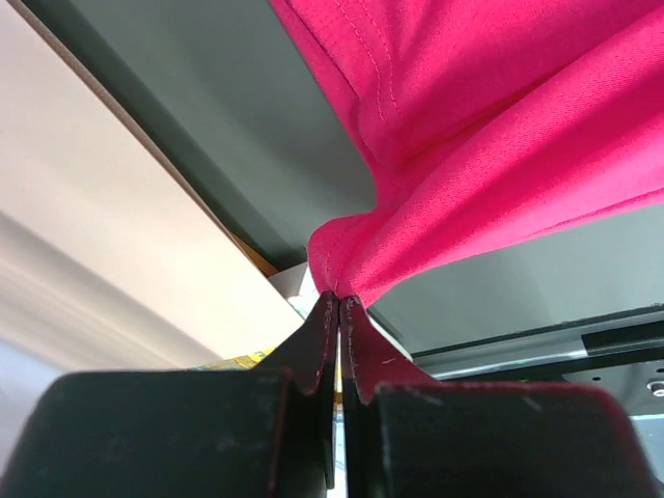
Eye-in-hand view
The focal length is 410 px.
<question>closer to camera: the spot at 89,303 or the spot at 524,180?</question>
<answer>the spot at 524,180</answer>
<question>How far away does the spot at 410,98 sit from the point where this was shot? A rough figure will do.</question>
<answer>0.16 m</answer>
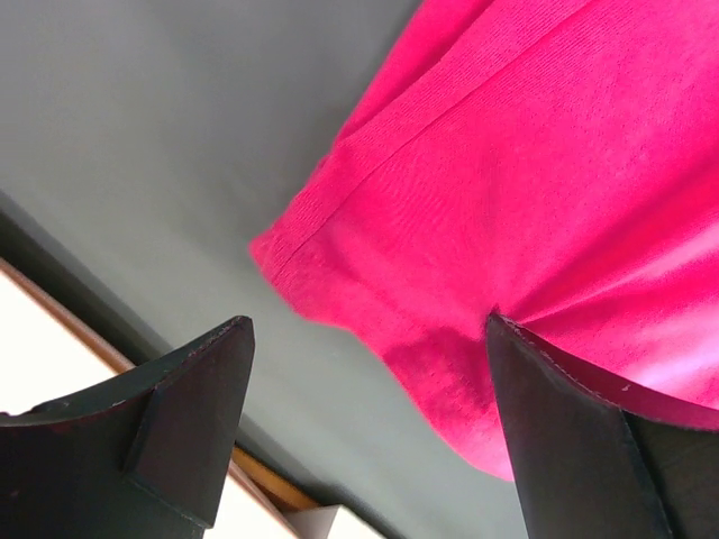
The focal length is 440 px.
<question>closer to camera: the spot at 651,417 or the spot at 451,89?</question>
<answer>the spot at 651,417</answer>
<question>How far away does the spot at 557,323 sit from the point where this was shot? A rough figure will do.</question>
<answer>0.13 m</answer>
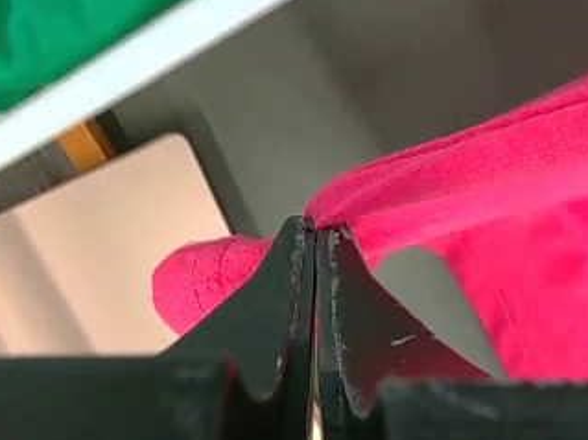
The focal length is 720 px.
<question>How far away does the spot at 301,35 sit from the point where this was shot? A rough figure will do.</question>
<answer>0.30 m</answer>
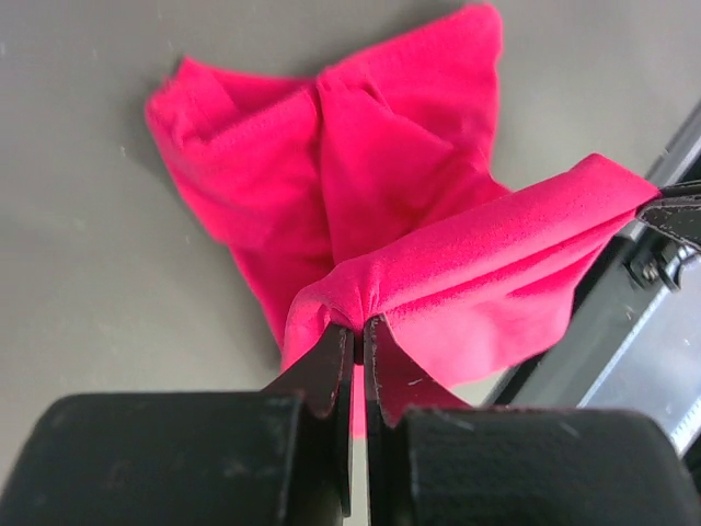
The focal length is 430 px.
<question>How far away does the spot at 387,24 sit from the point where this was shot? A rough figure will do.</question>
<answer>0.22 m</answer>
